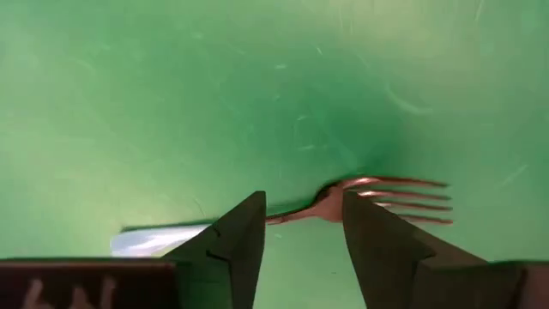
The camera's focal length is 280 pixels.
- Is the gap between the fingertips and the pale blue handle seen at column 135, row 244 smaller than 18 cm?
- Yes.
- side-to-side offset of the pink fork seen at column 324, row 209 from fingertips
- 0.5 in to the right.
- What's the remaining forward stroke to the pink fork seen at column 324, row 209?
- 0.9 in.
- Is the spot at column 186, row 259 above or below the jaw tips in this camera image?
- Below.
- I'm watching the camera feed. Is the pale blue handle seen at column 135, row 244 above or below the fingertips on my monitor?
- Below.
